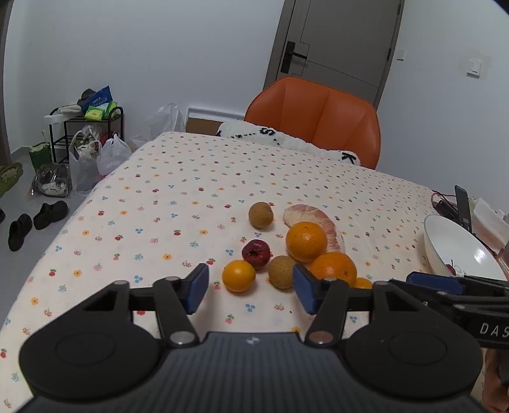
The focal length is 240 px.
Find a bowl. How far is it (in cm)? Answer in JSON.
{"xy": [449, 244], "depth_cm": 28.5}
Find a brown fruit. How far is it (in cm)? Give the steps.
Position in the image: (260, 211)
Edges: (261, 202), (261, 228)
Size in pixels = 228 - 202 = 26 px
Real size: about 2.7 cm
Depth = focal length * real size / size in pixels = 240 * 2.7 / 26 = 24.9 cm
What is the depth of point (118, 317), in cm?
6.3
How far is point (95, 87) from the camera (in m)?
1.324
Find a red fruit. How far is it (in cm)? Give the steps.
Position in the image: (257, 250)
Edges: (247, 243), (267, 263)
Size in pixels = sqrt((267 - 247)^2 + (263 - 243)^2) = 28 px
Real size: about 2.3 cm
Depth = focal length * real size / size in pixels = 240 * 2.3 / 28 = 19.7 cm
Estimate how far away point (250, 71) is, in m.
1.406
